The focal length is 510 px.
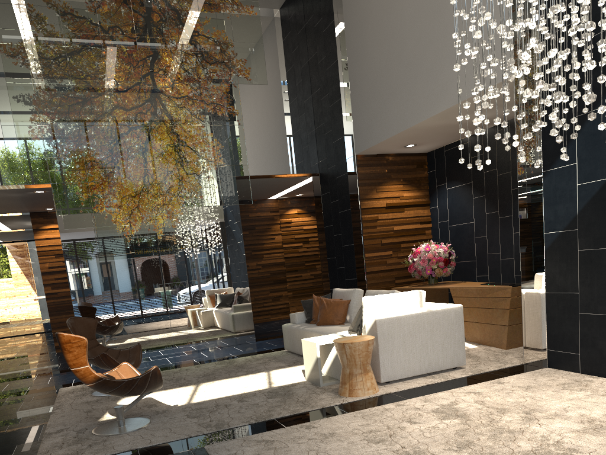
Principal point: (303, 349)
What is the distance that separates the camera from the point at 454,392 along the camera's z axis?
4503 mm

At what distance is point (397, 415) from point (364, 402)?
1.70 feet

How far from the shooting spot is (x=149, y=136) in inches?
278

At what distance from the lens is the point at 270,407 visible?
4.66 metres

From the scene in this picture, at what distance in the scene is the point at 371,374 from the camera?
4.76m

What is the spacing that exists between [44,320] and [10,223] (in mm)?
5182

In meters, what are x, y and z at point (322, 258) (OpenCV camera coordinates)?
(0.37, -1.71, 9.46)

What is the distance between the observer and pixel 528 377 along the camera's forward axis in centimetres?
472

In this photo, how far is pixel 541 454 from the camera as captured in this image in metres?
3.03

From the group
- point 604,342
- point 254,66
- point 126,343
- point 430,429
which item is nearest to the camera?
point 430,429

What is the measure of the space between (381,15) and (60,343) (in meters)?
5.78

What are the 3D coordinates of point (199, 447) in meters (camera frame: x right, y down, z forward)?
(-0.77, 0.72, 3.82)

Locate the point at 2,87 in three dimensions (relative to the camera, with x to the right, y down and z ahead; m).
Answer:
(-3.76, -3.28, 6.37)

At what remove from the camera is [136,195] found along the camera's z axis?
23.3 ft

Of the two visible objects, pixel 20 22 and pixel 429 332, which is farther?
pixel 20 22

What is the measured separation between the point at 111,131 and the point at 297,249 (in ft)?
19.1

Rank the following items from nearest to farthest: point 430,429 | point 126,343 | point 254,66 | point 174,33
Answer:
1. point 430,429
2. point 174,33
3. point 254,66
4. point 126,343

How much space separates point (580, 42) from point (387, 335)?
2.70 meters

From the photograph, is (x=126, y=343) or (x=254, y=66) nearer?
(x=254, y=66)

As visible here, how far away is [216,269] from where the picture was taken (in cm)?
855

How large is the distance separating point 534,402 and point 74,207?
20.0ft

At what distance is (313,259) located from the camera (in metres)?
12.3

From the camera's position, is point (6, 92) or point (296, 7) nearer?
point (6, 92)
